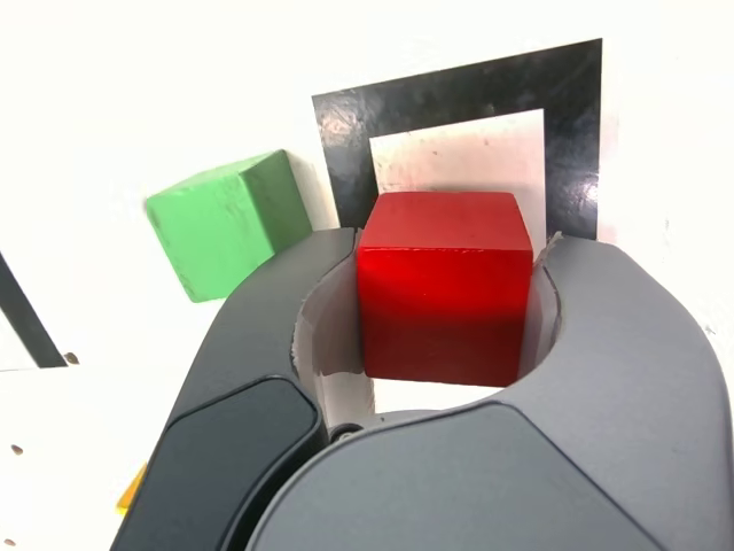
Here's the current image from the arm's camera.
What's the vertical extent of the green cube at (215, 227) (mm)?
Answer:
41
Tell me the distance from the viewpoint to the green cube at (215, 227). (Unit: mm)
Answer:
146
